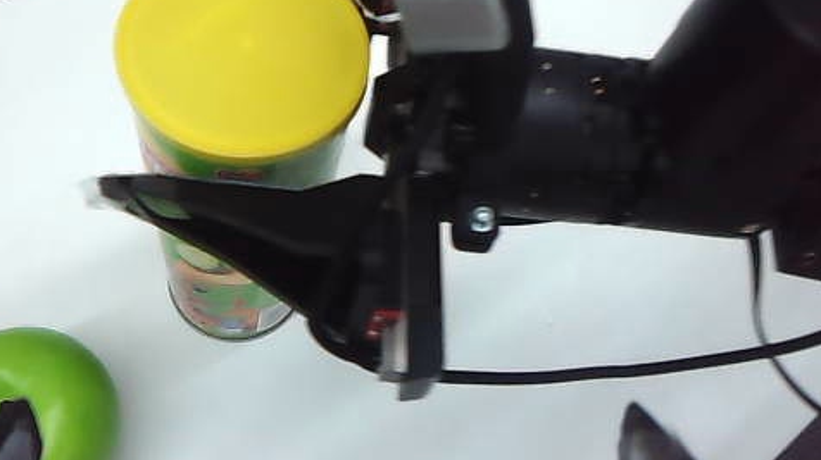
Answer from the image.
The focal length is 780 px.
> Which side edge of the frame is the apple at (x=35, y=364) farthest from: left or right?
right
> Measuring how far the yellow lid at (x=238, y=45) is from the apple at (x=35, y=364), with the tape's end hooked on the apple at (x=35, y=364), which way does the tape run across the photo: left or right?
right
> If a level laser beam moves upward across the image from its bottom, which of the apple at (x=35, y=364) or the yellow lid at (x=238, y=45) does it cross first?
the apple
